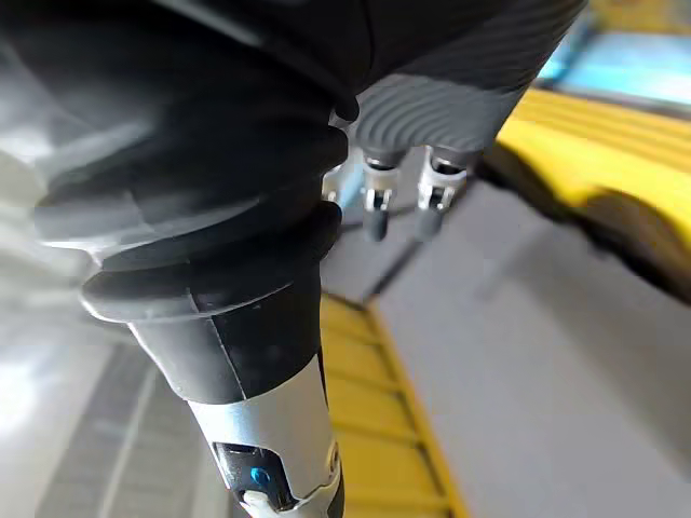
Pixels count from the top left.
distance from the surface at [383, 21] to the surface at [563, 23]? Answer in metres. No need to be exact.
around 0.04 metres
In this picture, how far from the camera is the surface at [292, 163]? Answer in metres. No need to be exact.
around 0.06 metres
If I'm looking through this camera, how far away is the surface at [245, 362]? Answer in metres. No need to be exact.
around 0.08 metres
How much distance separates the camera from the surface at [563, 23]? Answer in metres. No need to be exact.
around 0.07 metres
